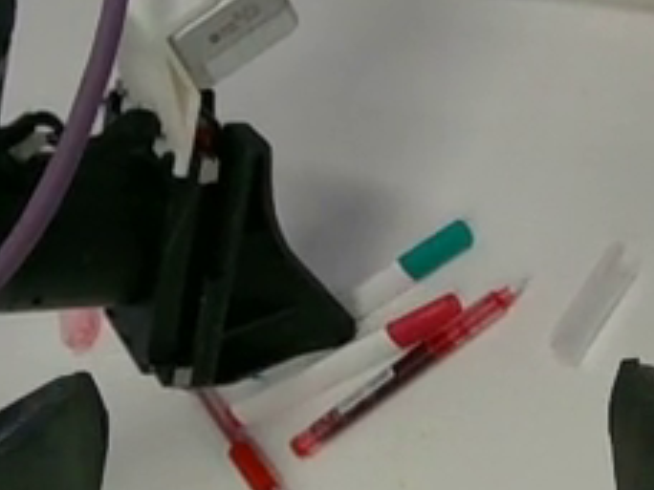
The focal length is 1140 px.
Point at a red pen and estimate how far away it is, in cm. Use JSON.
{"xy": [489, 308], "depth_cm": 43.4}
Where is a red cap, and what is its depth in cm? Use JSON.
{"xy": [420, 325], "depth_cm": 45.1}
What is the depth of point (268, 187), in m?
0.40
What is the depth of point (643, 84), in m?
0.43
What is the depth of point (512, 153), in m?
0.46
